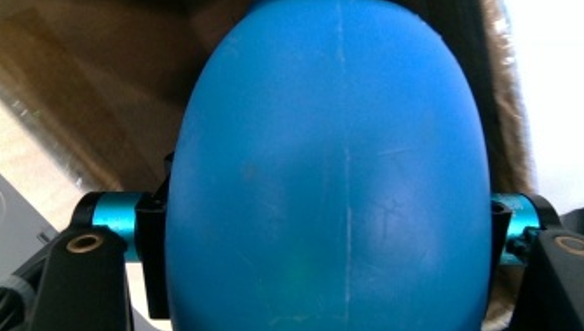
Input: Going by depth from the camera, is the spot at pixel (56, 112) the nearer one relative to the spot at pixel (426, 284)? True or false?
Output: false
Input: Is the spot at pixel (171, 35) nearer to the point the photo was taken from than the spot at pixel (464, 6)? True or false?
Output: false
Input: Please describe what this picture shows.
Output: A large, smooth, blue object with a rounded end is seen up close between two black gripper fingers with teal parts, with brown and white surfaces behind it.
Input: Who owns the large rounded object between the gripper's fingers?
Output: The photo cannot show that.
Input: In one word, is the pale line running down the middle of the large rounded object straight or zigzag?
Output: Straight
Input: Tell me: the point at (330, 192) or the spot at pixel (89, 122), which is nearer the camera?
Output: point at (330, 192)
Input: What's the camera depth reading for the spot at pixel (335, 143)? (in centimeters)
Output: 6.5
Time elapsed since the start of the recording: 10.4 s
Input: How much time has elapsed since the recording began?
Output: 10.4 seconds
